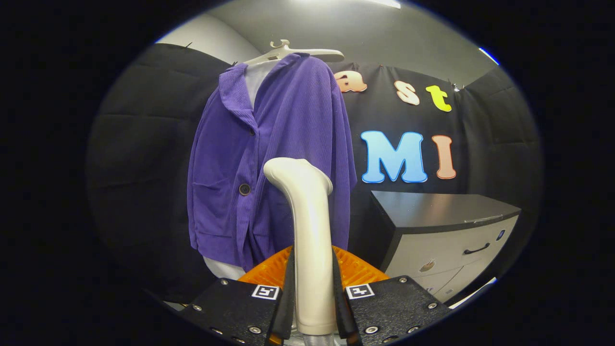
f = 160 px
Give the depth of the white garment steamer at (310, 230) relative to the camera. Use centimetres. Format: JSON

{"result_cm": 11.8}

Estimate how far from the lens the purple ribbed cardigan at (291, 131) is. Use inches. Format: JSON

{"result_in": 10.3}

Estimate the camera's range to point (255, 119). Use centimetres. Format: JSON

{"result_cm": 26.9}

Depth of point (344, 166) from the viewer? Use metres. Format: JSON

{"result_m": 0.276}

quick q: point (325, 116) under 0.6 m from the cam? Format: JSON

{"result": true}

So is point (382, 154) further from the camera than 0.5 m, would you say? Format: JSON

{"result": true}

